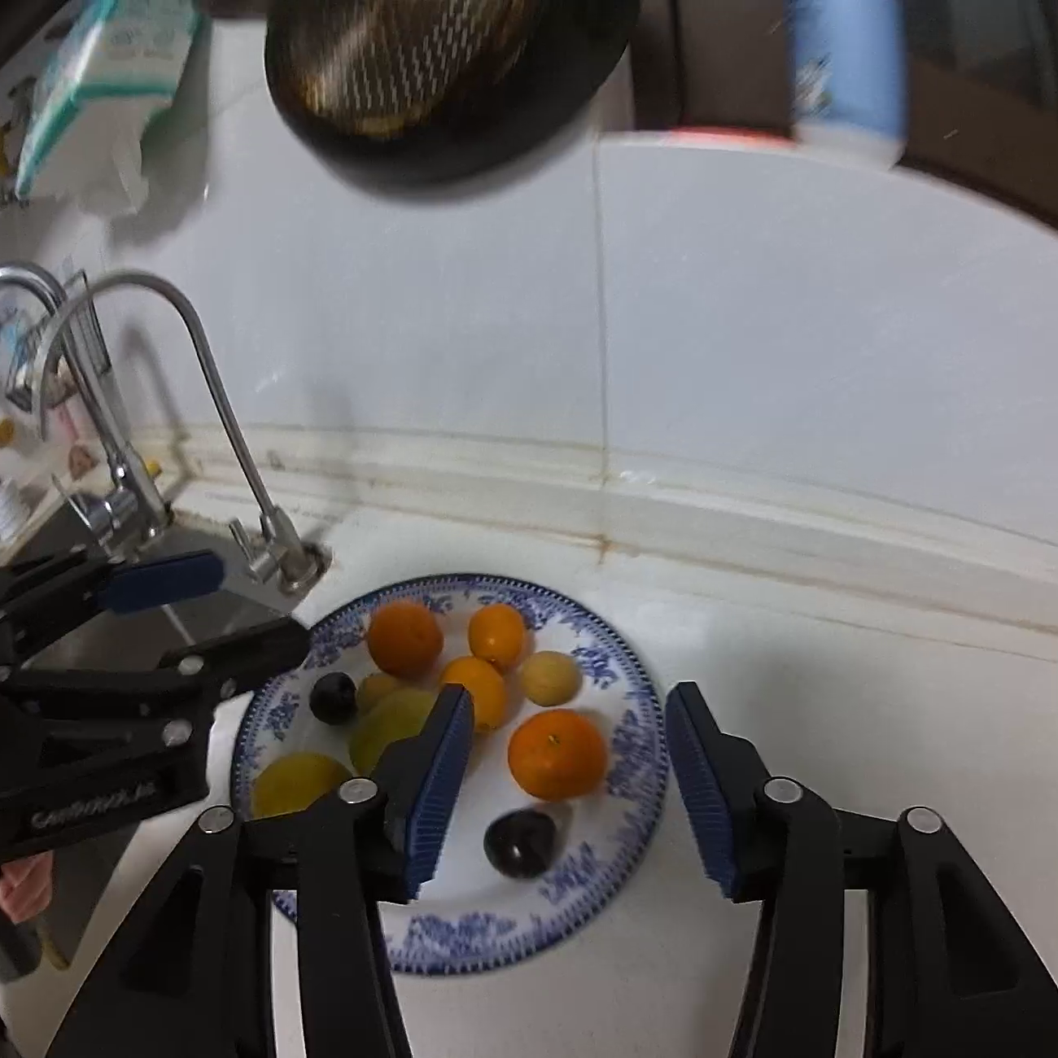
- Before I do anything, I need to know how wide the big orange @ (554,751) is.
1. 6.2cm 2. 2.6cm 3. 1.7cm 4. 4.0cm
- 4.
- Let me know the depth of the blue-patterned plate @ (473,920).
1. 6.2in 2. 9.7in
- 1.
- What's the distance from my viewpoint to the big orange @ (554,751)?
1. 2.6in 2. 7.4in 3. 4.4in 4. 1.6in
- 2.
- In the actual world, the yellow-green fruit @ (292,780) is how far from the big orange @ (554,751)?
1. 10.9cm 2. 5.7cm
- 1.
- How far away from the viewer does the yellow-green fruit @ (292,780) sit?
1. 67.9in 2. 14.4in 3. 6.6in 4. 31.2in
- 3.
